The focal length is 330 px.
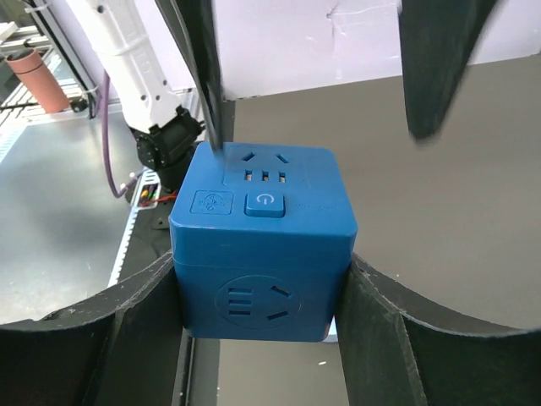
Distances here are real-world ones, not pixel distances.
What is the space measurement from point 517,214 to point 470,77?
0.341 m

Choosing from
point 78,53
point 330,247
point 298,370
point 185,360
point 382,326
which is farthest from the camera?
point 78,53

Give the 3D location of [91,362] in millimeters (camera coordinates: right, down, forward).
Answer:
(-33, 29, 61)

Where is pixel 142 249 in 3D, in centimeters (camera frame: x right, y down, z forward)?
(-19.4, 6.7, 50.0)

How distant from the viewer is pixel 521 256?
1.334ft

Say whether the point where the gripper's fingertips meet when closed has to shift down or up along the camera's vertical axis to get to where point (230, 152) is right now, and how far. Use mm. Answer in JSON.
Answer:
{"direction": "up", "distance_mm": 41}

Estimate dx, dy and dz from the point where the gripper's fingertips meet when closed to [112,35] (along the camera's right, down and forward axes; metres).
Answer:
(-0.168, -0.205, 0.205)

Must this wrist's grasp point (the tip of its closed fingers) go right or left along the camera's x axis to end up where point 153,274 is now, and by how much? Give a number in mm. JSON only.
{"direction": "left", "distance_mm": 33}

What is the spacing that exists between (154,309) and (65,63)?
809mm

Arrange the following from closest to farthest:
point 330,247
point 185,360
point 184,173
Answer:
point 330,247, point 185,360, point 184,173

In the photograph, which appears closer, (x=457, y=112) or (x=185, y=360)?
(x=185, y=360)

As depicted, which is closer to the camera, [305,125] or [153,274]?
[153,274]

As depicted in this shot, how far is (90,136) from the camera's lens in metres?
0.717

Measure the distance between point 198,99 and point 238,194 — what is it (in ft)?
2.291

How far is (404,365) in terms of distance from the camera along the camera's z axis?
6.9 cm

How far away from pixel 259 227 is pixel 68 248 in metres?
0.534

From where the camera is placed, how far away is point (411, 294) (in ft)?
0.300

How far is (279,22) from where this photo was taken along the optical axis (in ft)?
2.218

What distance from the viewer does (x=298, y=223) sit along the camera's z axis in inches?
4.03

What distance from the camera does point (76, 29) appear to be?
671 mm

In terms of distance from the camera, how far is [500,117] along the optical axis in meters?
0.565

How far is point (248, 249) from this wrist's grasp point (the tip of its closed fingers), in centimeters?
4.6

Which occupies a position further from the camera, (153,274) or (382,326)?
(153,274)

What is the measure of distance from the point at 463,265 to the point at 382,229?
108 millimetres

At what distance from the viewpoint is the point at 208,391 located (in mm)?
369

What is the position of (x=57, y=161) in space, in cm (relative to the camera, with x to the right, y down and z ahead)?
(-43.7, -9.0, 67.4)

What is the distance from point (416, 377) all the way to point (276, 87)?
2.585 feet
